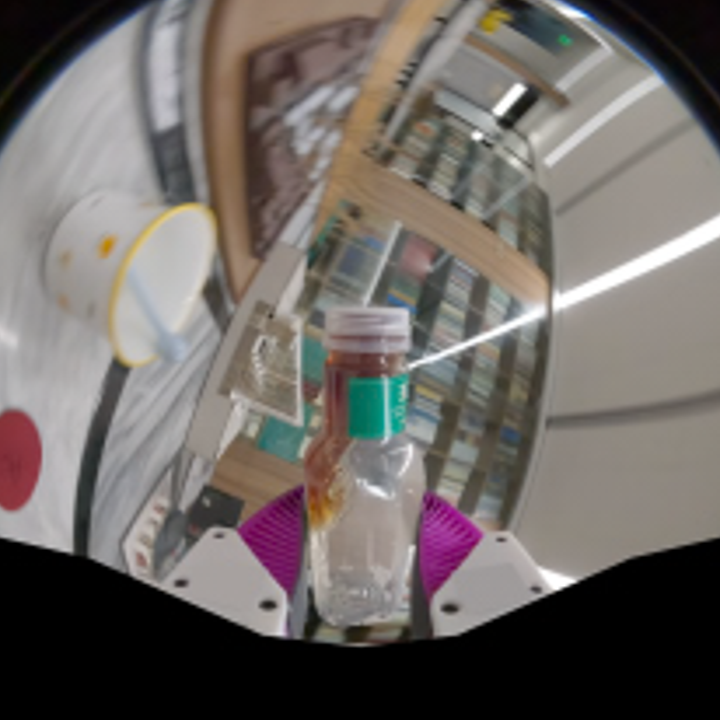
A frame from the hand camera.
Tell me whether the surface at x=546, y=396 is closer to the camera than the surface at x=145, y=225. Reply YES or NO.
NO
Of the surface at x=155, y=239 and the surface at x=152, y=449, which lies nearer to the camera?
surface at x=155, y=239
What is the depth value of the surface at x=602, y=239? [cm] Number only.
252.6
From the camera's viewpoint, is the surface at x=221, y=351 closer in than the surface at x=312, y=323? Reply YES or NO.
YES
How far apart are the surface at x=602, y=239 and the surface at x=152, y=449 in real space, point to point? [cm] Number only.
420.7
